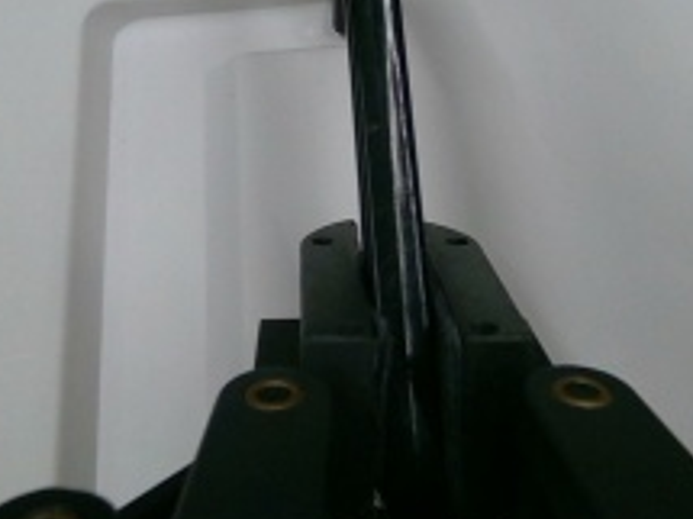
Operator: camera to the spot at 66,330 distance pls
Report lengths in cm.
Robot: approximately 17.6 cm
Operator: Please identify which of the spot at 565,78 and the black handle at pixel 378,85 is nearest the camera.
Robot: the black handle at pixel 378,85
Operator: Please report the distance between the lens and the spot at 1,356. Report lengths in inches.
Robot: approximately 6.8 in
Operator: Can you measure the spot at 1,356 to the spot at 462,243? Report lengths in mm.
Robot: approximately 125 mm
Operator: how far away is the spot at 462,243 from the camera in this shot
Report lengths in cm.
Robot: approximately 10.8 cm
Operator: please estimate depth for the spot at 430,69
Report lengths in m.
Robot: approximately 0.194 m
